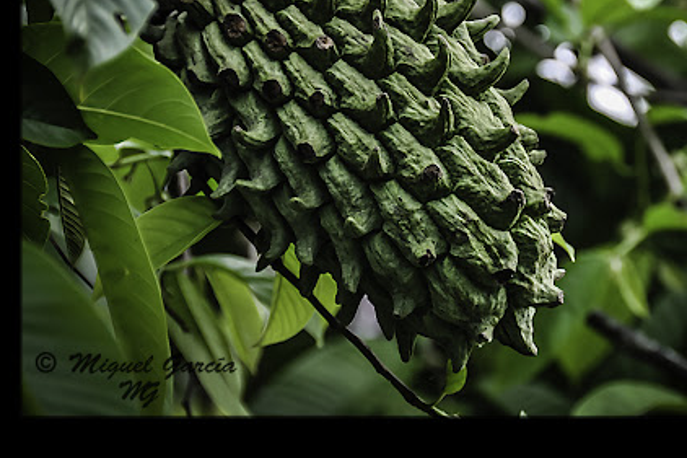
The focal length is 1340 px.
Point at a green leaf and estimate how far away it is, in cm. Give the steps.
Pixel: (119, 261)
Opposite edges: (80, 147), (161, 411)
Size in pixels = √((161 − 80)² + (411 − 147)²) = 276 px
Physical size ≈ 7.2 cm
Distance = focal length × physical size / size in pixels = 1340 × 7.2 / 276 = 35.0 cm
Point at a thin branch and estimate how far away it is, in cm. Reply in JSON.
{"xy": [686, 204], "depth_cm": 60.7}
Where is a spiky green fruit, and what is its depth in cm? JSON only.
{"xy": [365, 127], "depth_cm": 33.9}
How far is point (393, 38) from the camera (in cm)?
34.4
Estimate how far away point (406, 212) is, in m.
0.333
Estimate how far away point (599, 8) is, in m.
0.571
